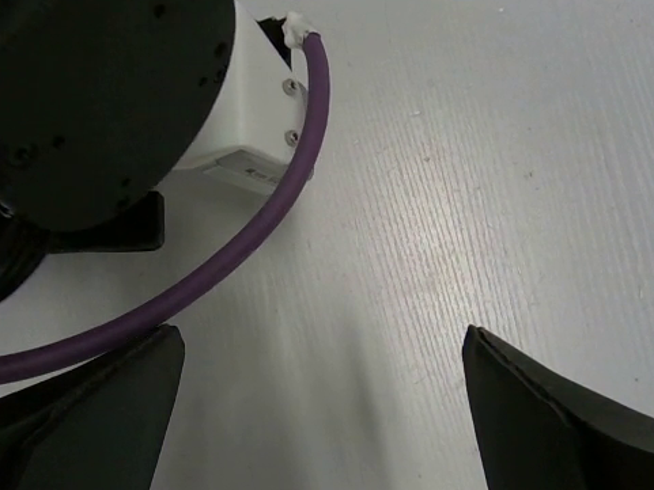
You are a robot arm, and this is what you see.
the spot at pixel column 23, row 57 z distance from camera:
0.072 metres
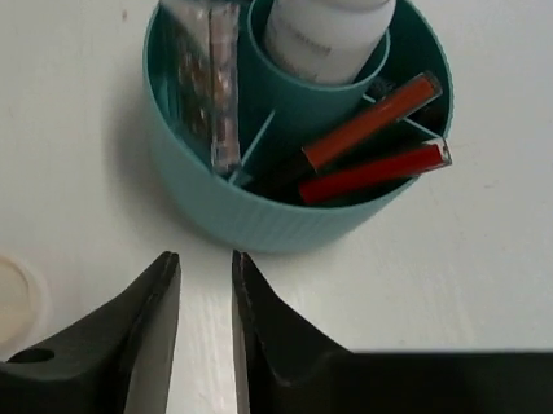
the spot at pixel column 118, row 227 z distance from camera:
0.286 metres
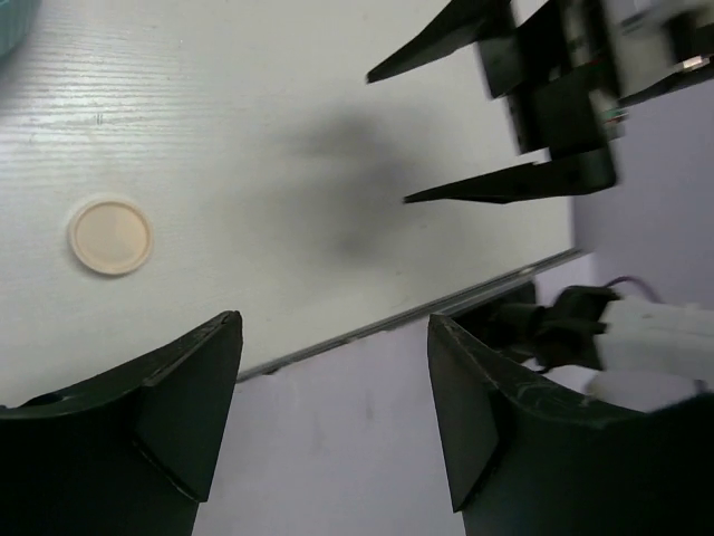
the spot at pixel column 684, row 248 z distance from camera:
0.643 metres
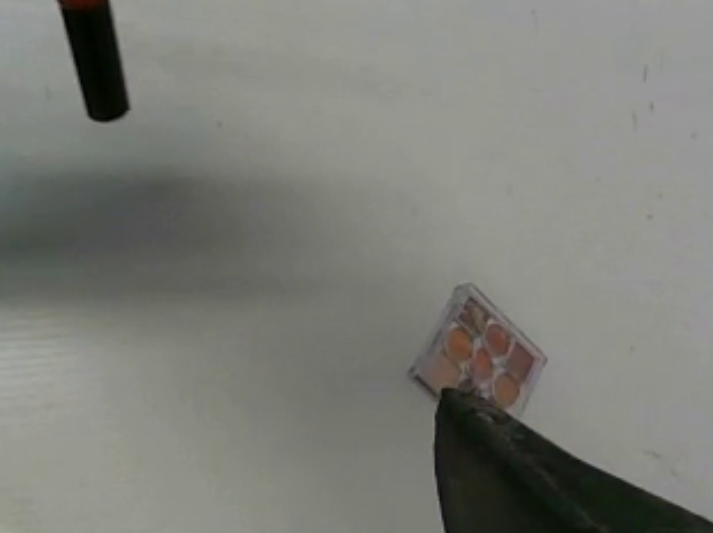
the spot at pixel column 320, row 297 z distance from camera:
0.479 metres
